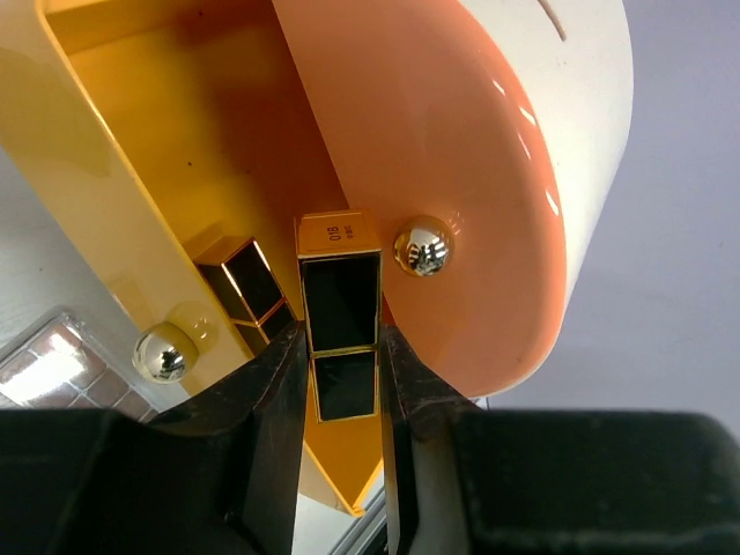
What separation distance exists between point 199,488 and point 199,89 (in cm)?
20.3

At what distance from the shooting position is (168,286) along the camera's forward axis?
0.506ft

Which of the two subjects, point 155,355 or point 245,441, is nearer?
point 245,441

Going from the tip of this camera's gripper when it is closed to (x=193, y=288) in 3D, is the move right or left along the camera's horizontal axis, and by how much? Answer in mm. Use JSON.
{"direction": "left", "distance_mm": 49}

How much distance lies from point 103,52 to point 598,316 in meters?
0.573

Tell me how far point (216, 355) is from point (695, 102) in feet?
1.608

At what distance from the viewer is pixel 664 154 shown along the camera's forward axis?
0.455 meters

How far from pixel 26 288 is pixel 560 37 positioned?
28.6 centimetres

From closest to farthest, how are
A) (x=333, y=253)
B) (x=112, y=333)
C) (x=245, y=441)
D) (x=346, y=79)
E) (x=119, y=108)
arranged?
(x=245, y=441), (x=333, y=253), (x=346, y=79), (x=119, y=108), (x=112, y=333)

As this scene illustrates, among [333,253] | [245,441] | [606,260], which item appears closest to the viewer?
[245,441]

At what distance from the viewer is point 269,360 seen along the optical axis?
0.350 ft

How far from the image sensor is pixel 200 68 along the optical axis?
0.211 m

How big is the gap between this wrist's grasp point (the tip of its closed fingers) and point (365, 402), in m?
0.026

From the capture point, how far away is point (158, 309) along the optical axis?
0.170 metres

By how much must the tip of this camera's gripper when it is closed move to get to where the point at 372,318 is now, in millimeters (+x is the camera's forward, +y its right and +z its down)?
(-16, 9, -6)

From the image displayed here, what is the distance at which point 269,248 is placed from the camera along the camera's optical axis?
9.76 inches

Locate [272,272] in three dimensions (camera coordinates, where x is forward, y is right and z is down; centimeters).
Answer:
(25.1, -4.9, -0.5)

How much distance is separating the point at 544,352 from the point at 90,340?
254mm

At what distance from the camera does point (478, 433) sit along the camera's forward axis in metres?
0.035

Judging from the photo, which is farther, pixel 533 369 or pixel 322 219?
pixel 533 369

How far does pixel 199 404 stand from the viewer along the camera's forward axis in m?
0.081

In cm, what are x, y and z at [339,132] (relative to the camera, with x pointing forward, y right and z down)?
(16.3, -0.8, -5.4)

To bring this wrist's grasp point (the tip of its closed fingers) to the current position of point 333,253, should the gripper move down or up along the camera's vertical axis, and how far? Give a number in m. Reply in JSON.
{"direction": "up", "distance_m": 0.024}

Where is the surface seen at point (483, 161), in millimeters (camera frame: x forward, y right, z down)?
(143, 39, -38)

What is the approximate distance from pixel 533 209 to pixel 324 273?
0.238ft

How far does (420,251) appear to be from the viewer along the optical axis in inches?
6.47

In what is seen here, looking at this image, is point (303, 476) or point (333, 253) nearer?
point (333, 253)
